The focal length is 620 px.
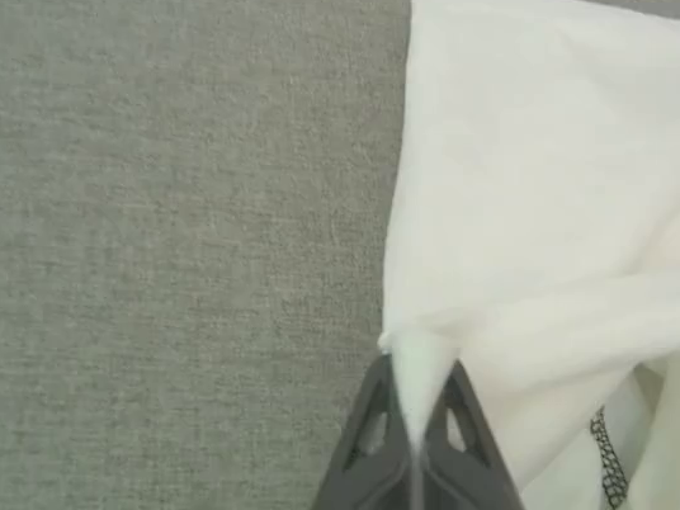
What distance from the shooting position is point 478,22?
21.0cm

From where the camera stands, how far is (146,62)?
7.52 inches

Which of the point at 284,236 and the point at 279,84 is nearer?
the point at 284,236

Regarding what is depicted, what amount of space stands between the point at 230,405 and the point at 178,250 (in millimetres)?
42

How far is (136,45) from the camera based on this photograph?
0.636ft

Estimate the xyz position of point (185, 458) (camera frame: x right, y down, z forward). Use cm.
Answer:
(-3.5, 4.6, 14.6)

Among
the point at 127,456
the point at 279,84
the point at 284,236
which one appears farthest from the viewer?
the point at 279,84

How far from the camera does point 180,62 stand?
19.3cm

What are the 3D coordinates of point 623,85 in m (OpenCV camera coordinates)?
(0.094, -0.057, 0.200)

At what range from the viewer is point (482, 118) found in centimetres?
18.7

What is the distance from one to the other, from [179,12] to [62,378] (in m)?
0.117

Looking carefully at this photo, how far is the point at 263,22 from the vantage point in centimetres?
20.8

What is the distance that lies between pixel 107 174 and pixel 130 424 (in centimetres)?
6.5

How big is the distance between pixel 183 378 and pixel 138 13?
114 millimetres

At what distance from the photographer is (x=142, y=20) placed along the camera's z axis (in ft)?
0.652

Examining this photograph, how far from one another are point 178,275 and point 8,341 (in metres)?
0.039

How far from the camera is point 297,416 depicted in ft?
0.504

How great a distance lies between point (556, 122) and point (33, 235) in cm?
14.6

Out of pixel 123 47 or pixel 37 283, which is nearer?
pixel 37 283

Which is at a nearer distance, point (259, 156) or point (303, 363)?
point (303, 363)

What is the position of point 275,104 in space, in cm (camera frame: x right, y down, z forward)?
(-1.9, -4.4, 19.3)

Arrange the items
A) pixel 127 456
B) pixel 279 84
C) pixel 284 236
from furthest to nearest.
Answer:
1. pixel 279 84
2. pixel 284 236
3. pixel 127 456

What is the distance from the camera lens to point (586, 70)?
0.663 feet
